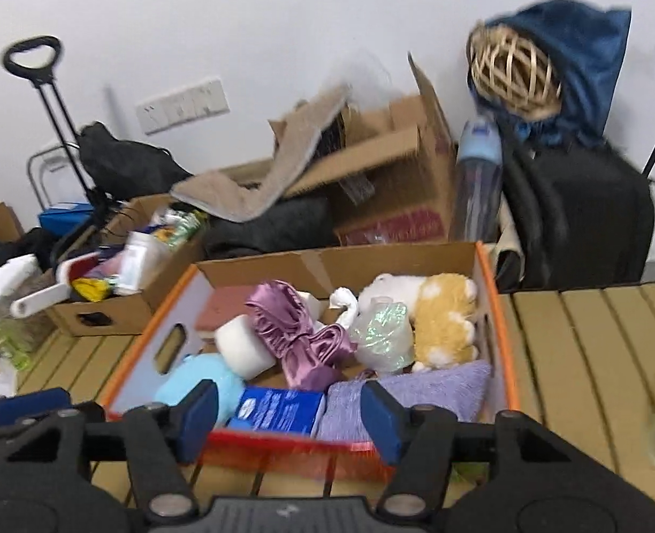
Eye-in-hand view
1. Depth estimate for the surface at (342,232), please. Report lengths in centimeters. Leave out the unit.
60.7
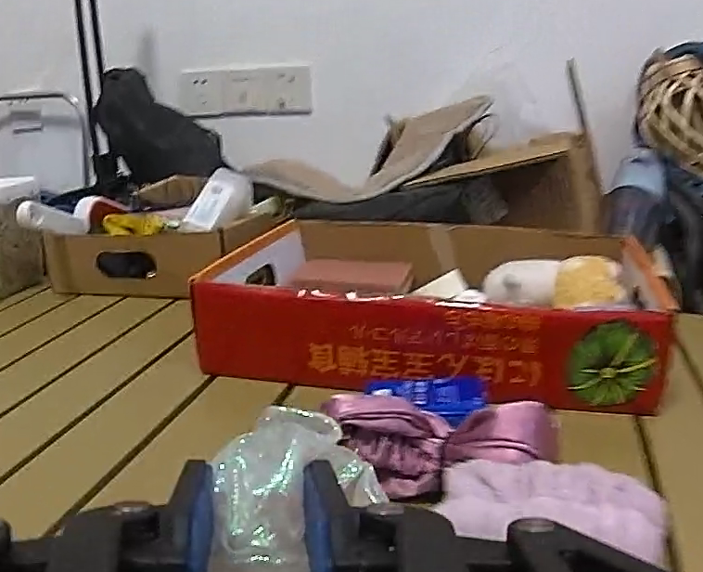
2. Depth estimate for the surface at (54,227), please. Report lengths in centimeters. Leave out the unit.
66.8
